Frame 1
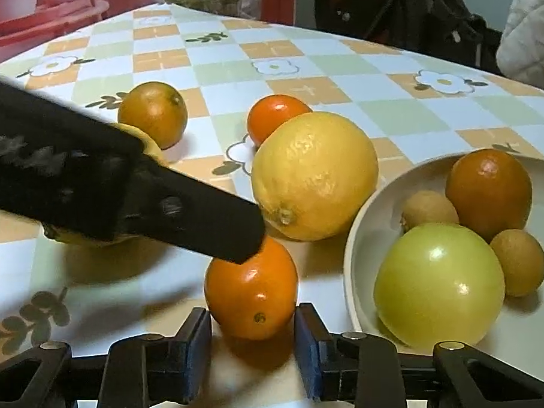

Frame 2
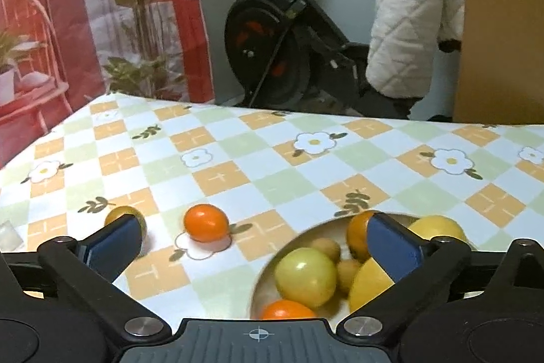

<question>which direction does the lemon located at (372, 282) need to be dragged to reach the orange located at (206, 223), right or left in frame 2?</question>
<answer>left</answer>
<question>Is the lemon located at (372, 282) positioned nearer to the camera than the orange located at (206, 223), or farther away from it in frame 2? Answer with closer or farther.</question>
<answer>closer</answer>
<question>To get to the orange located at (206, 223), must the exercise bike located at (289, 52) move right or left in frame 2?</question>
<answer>left</answer>
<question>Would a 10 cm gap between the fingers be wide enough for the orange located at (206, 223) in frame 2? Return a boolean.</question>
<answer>true</answer>
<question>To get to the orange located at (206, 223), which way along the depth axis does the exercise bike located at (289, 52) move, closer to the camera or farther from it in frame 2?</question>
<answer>closer</answer>
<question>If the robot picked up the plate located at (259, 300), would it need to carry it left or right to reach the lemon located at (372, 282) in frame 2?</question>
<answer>right</answer>
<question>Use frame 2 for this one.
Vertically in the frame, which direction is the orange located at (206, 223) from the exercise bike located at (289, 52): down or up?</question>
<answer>down</answer>
